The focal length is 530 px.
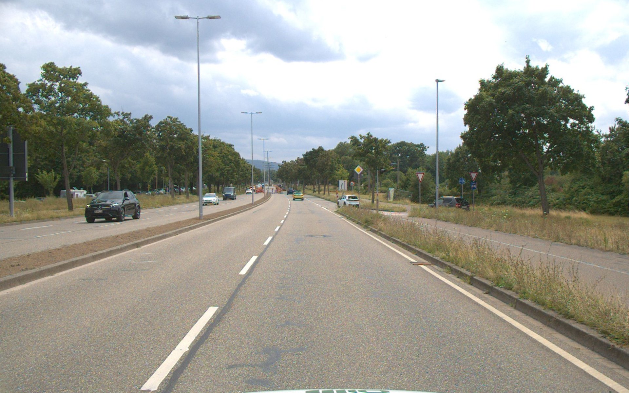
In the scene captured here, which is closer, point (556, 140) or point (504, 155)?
point (556, 140)

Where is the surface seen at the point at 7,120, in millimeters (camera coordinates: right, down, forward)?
(-17752, -3965, 30041)

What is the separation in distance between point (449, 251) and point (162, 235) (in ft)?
31.2

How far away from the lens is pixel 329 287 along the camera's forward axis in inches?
345

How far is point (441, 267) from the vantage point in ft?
36.4

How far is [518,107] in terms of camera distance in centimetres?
3700

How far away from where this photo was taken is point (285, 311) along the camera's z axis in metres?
6.91

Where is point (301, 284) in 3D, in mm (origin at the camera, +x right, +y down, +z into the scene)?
(-308, 1477, 8995)

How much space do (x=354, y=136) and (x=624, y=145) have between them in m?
31.8

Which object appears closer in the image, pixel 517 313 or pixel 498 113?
pixel 517 313

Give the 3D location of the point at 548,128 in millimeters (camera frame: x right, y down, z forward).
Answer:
(16440, -4416, 37965)

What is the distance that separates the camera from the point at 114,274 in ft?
32.3

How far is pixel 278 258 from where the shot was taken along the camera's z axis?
41.7ft

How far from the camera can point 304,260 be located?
12222 mm

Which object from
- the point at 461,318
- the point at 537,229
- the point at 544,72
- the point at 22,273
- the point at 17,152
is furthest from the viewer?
the point at 544,72

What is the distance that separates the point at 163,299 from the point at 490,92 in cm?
3677

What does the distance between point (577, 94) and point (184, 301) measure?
3631cm

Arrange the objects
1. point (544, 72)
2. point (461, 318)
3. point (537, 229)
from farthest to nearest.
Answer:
1. point (544, 72)
2. point (537, 229)
3. point (461, 318)

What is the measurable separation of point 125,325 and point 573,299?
526 centimetres

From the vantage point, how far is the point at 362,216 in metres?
27.2

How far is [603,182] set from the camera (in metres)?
70.9

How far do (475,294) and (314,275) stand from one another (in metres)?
3.08

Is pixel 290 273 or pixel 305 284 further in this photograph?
pixel 290 273
